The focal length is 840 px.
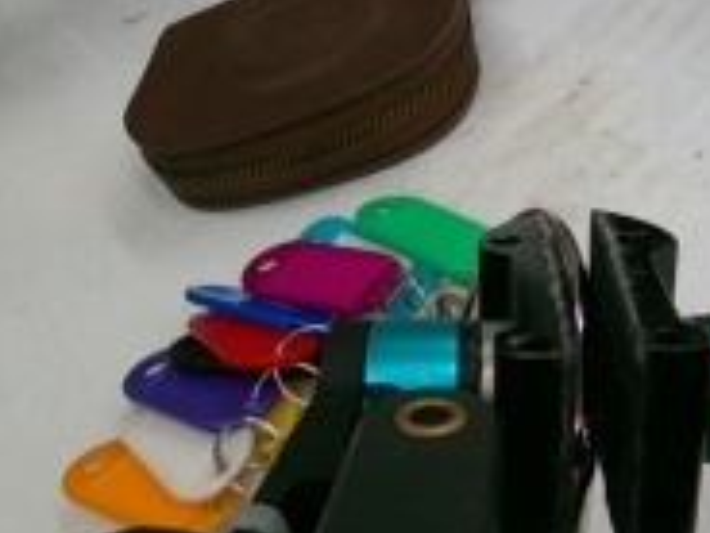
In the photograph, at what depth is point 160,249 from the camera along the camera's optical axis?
0.265 m

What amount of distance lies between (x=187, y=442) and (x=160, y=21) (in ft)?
0.739

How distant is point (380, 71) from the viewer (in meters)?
0.233

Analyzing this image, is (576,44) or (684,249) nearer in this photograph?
(684,249)

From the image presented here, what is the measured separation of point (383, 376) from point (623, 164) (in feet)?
0.465

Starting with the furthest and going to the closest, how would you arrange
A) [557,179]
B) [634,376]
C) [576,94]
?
[576,94]
[557,179]
[634,376]

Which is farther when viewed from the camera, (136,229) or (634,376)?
(136,229)

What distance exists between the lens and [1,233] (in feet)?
1.009

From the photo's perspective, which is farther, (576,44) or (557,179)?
(576,44)

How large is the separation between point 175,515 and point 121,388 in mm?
49

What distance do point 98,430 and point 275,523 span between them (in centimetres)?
16.3

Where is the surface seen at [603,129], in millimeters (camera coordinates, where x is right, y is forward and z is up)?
(68, 223, 37)

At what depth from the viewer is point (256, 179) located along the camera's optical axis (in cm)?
25.0

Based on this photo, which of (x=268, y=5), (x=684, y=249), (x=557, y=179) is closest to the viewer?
(x=684, y=249)

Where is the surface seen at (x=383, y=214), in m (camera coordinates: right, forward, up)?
(0.008, 0.222, 0.013)

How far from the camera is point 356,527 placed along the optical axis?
61mm

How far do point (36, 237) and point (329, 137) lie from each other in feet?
0.376

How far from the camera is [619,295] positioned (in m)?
0.091

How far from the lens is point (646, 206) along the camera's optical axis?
0.649 feet

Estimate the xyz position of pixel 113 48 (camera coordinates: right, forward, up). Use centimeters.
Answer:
(-9.6, 37.5, 8.9)

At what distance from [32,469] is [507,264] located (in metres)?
0.160

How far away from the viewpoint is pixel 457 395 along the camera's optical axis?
0.076m

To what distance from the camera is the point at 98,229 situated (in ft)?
0.936
